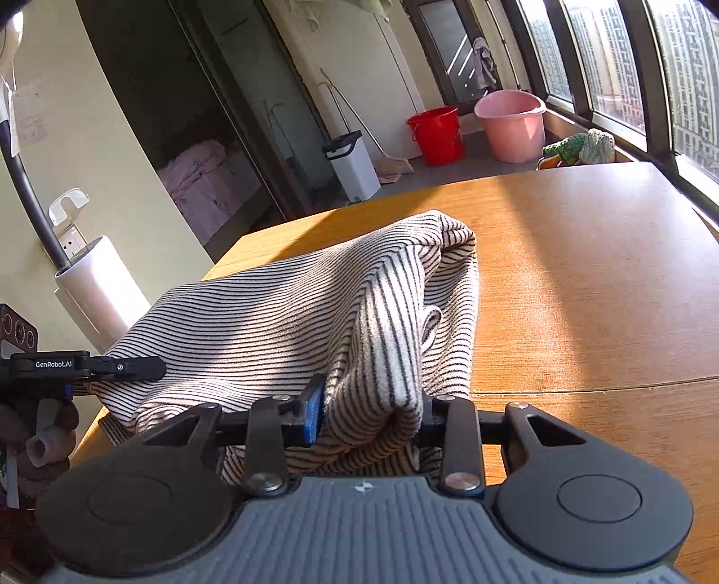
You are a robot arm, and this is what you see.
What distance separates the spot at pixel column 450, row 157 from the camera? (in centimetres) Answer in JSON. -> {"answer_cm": 187.1}
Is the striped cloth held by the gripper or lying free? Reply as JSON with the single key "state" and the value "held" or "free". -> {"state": "held"}
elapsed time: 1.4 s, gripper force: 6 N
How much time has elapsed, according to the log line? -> The elapsed time is 1.4 s.
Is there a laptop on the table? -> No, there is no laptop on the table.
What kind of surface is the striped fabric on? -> A wooden tabletop
